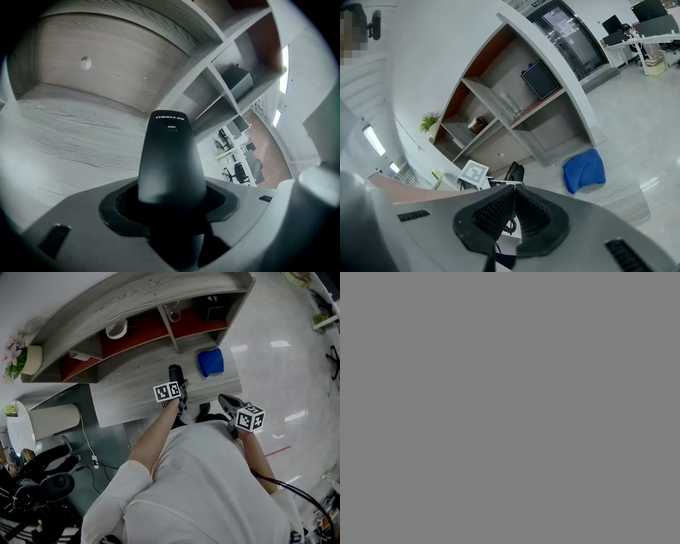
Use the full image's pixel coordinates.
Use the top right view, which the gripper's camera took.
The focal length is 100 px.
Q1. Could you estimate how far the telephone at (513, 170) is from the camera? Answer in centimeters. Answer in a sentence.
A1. From the lens, the telephone at (513, 170) is about 32.1 cm away.

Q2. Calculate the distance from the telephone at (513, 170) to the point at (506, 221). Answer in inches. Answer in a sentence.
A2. The actual distance between the telephone at (513, 170) and the point at (506, 221) is close to 9.3 in.

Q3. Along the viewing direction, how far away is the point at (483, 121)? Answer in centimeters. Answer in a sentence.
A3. Seen from the camera, the point at (483, 121) lies at a depth of 47.6 cm.

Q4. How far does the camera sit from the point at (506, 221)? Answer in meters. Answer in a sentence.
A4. The estimated depth of the point at (506, 221) from the camera is 0.086 m.

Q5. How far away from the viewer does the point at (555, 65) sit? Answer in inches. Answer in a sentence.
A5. The depth of the point at (555, 65) is 12.9 in.

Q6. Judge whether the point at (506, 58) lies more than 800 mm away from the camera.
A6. nope

